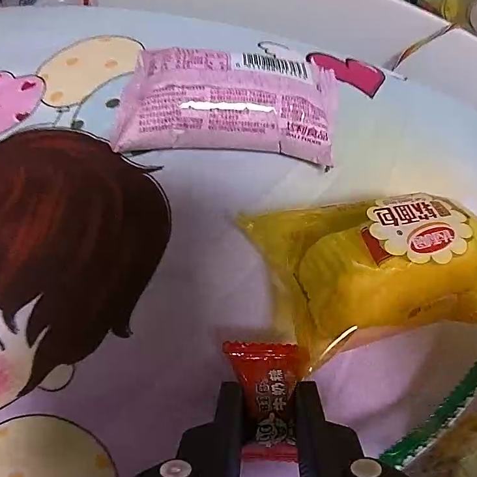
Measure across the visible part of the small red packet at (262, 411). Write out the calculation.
Real size ≈ 3.7 cm
Edge pixels: (260, 458), (265, 343)
Apparent size = √((265 − 260)² + (458 − 343)²) = 115 px
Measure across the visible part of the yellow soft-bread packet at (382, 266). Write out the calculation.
Real size ≈ 4.9 cm
Edge pixels: (369, 200), (395, 331)
Apparent size = √((395 − 369)² + (331 − 200)²) = 134 px
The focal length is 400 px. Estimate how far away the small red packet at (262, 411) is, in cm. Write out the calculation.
Distance from the camera = focal length × real size / apparent size = 400 × 3.7 / 115 = 12.9 cm
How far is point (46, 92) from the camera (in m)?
0.171
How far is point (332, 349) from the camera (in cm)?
13.3
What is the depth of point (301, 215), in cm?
14.6
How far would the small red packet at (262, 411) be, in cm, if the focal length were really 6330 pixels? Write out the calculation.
Distance from the camera = focal length × real size / apparent size = 6330 × 3.7 / 115 = 203.7 cm
